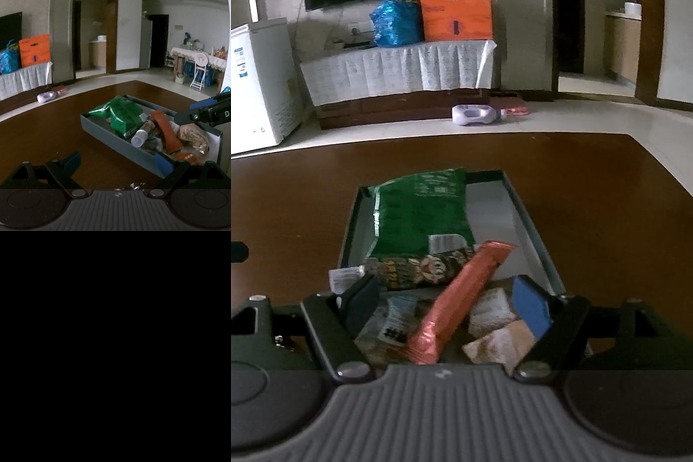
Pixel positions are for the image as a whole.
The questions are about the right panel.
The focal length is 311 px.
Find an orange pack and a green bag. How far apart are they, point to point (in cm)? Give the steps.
Orange pack: pixel (462, 303), depth: about 20.9 cm
Green bag: pixel (422, 212), depth: about 27.2 cm
Gap across the image: about 7.0 cm
Depth gap = 27.2 - 20.9 = 6.3 cm
Distance = sqrt(gap across the image^2 + depth gap^2) = sqrt(7.0^2 + 6.3^2) = 9.4 cm
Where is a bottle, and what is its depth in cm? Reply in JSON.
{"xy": [412, 272], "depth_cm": 22.6}
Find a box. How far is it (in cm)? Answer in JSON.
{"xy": [536, 236], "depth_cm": 26.2}
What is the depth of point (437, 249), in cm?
25.4
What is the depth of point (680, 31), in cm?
207.7
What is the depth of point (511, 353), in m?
0.170
